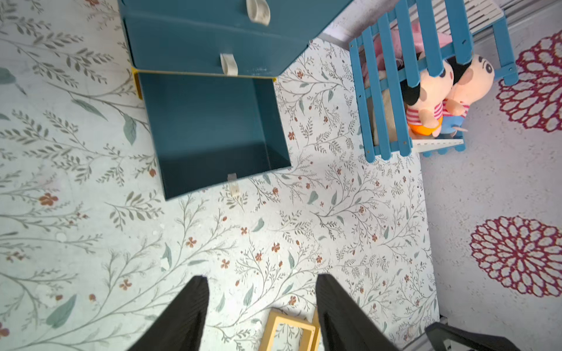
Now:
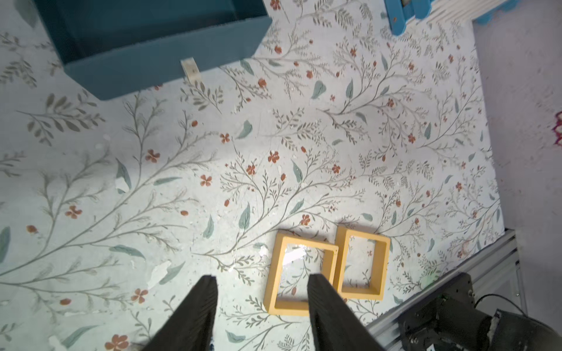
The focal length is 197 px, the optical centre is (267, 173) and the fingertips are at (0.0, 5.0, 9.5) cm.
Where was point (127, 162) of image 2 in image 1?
[172, 246]
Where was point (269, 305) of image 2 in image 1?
out of view
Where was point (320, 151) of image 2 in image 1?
[309, 244]
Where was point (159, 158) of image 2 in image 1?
[195, 244]
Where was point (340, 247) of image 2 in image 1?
[316, 327]
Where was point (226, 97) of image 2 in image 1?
[249, 200]
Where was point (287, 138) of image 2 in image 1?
[287, 233]
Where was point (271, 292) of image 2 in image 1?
out of view
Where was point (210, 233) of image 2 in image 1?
[221, 308]
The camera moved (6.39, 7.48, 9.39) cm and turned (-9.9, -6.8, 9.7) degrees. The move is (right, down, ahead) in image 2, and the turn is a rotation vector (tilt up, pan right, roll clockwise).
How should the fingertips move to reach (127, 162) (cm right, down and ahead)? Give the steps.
Match in image 1: (172, 246)
Lens distortion: small
With the camera's turn undone = (172, 246) rotated by (9.9, 6.8, -9.7) degrees = (213, 219)
Disparity in x = 213 - 127 = 86 px
Pixels from centre = 213 - 267 = -54 px
Depth = (focal length * move right - pixels from centre * move ahead) / disparity = (197 * 6.39 - (-54) * 9.39) / 86 = (1258.83 - (-507.06)) / 86 = 1765.89 / 86 = 20.5 cm
Right of the camera = (x - centre x) * depth / focal length = (127 - 267) * 20.5 / 197 = -14.6 cm
Down from the camera = (y - centre y) * depth / focal length = (162 - 173) * 20.5 / 197 = -1.1 cm
Offset = (right, down, depth) - fingertips = (-14.6, -1.1, 20.5) - (0.0, 5.0, 9.5) = (-14.6, -6.1, 11.0) cm
If I closed now, would that point be between the fingertips? no
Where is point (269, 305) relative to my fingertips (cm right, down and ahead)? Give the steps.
Match in image 1: out of view, so can't triangulate
Depth by eye ≈ 23.9 cm
Right of the camera ≈ 0.2 cm
Down from the camera ≈ 15.0 cm
Offset = (right, down, depth) - fingertips = (0.2, 15.0, 23.9) - (0.0, 5.0, 9.5) = (0.2, 10.0, 14.4) cm
If I closed now, would that point be between the fingertips? no
